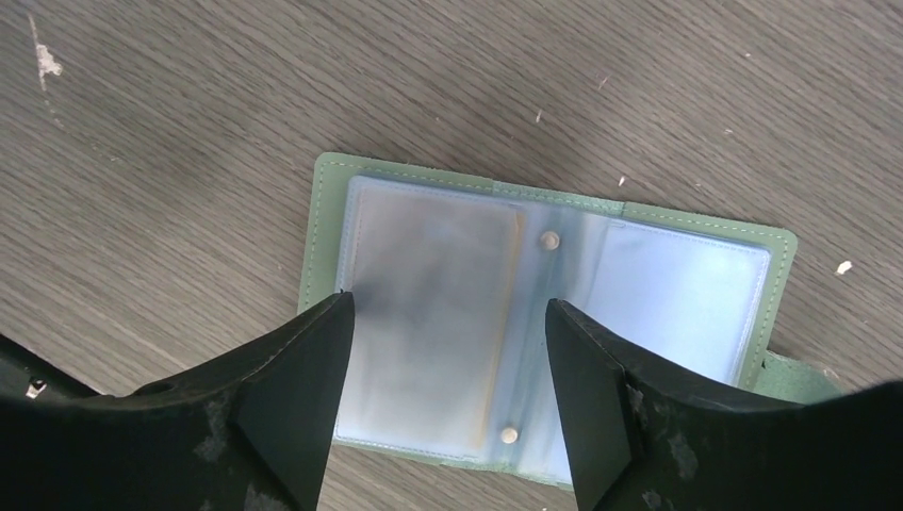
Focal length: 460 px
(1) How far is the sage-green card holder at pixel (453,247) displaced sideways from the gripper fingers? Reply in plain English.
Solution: Roughly 0.3 cm to the right.
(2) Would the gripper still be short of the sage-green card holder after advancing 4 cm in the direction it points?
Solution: No.
